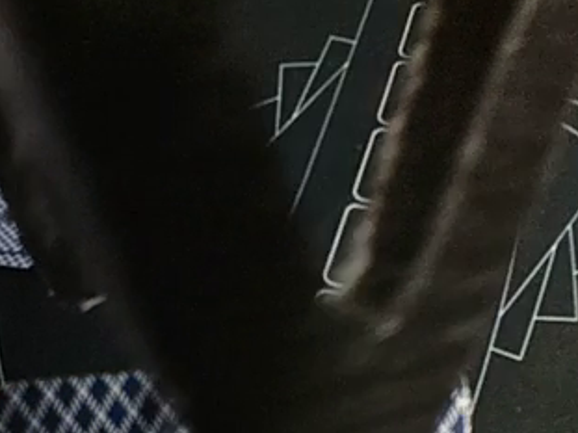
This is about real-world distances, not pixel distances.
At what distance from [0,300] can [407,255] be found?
0.260 meters

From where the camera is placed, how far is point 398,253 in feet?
0.123

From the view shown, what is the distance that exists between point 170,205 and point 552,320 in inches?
8.23

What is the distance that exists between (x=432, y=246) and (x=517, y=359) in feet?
0.621

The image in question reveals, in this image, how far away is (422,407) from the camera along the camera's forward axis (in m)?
0.040

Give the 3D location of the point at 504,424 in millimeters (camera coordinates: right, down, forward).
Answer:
(75, 69, 198)

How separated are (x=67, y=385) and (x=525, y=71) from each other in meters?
0.058

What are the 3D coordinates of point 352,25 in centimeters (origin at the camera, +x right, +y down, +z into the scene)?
(2.9, -8.8, 27.8)

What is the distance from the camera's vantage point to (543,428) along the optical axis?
195mm

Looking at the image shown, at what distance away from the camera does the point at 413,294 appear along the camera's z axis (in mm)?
37

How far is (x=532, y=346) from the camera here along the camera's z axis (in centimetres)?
20.7

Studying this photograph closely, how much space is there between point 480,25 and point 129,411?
5.5cm

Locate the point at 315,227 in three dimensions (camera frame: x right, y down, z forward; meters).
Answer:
(0.010, 0.004, 0.241)

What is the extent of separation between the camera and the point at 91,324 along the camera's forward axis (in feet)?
0.797

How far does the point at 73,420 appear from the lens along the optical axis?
0.066m

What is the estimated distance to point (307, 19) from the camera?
0.930ft

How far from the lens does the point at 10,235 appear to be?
0.265 metres
